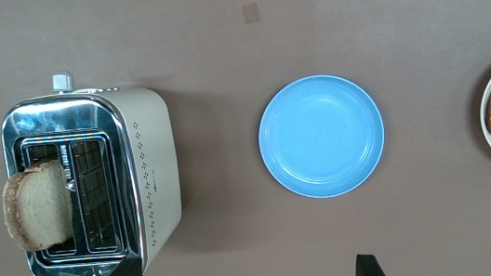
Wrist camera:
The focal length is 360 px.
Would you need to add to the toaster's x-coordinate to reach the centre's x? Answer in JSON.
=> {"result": "yes"}
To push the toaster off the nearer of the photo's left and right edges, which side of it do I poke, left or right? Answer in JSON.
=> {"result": "right"}
